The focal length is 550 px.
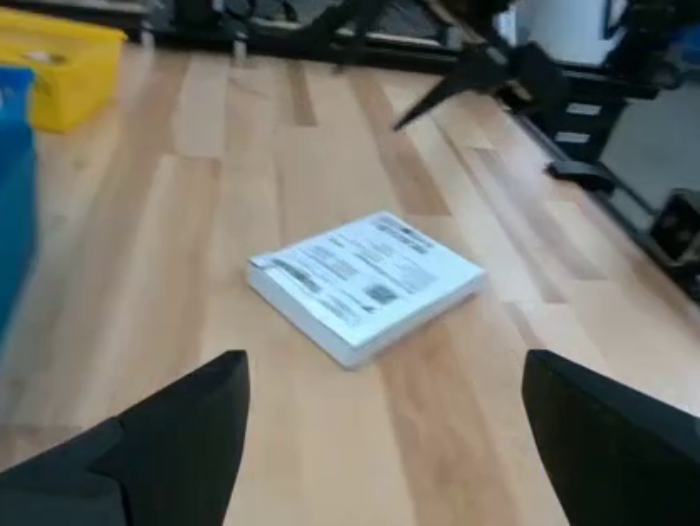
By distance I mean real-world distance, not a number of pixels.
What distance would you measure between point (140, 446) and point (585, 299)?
376 mm

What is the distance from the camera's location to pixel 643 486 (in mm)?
71

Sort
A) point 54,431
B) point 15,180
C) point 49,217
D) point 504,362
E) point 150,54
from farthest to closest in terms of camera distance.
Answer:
point 150,54 → point 49,217 → point 504,362 → point 15,180 → point 54,431

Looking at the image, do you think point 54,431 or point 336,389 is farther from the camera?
point 336,389

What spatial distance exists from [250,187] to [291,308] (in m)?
0.156

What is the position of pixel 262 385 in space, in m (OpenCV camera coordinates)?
(-0.044, 0.062, 0.273)

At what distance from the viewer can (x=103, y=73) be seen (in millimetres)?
494

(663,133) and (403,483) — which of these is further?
(663,133)

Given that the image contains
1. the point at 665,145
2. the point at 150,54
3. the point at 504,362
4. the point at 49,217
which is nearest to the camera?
the point at 504,362

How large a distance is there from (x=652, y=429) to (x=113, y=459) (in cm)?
6.8

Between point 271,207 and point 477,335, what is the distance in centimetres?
18.2

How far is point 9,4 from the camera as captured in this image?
28.37 inches

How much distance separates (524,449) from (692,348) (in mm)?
172

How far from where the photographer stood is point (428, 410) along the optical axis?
0.917ft

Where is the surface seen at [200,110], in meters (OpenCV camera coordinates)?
(-0.150, -0.153, 0.548)

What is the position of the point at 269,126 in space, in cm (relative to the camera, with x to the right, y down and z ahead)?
(-8.0, -13.4, 54.2)

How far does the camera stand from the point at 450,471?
9.93 inches

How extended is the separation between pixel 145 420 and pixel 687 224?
0.451 m

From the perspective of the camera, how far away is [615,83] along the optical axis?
85.6 cm

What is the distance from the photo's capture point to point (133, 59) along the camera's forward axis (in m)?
0.636

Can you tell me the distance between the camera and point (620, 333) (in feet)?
1.186

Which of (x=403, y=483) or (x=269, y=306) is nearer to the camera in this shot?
(x=403, y=483)

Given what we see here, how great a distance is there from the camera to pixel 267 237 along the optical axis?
38.0 cm
